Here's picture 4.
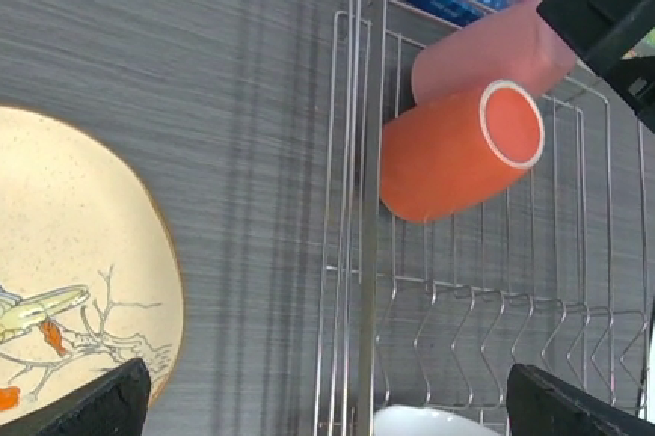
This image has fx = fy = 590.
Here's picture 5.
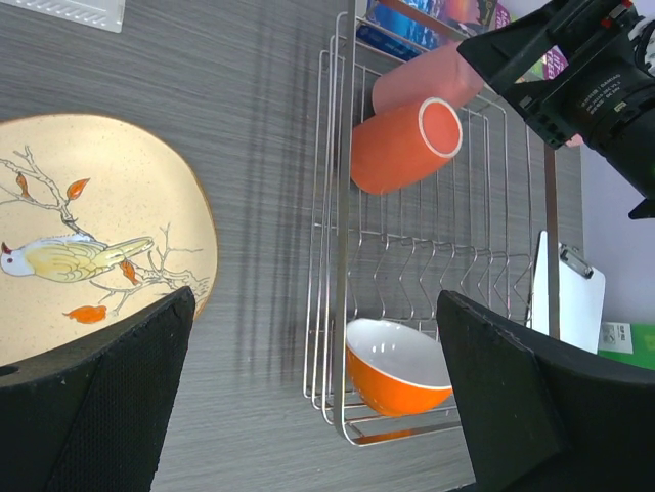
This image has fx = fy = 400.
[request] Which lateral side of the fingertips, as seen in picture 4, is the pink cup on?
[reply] right
